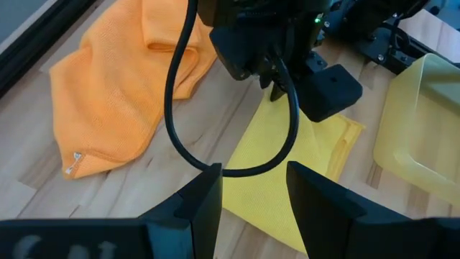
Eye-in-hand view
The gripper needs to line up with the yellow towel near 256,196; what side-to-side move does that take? Maybe 20 millimetres right.
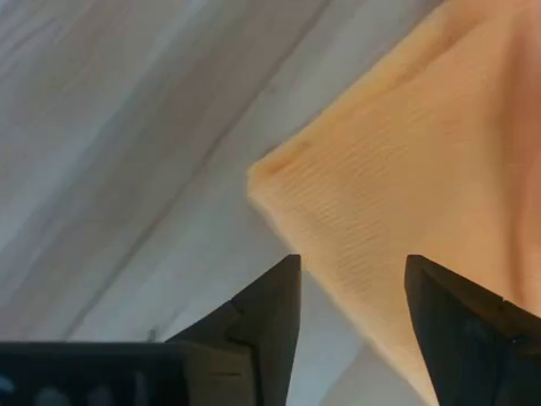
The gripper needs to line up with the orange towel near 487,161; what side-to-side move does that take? Maybe 57 millimetres right.
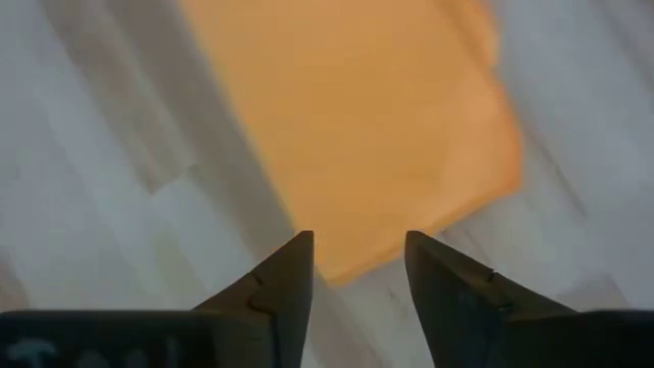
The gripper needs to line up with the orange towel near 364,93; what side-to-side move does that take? Maybe 11 millimetres right.
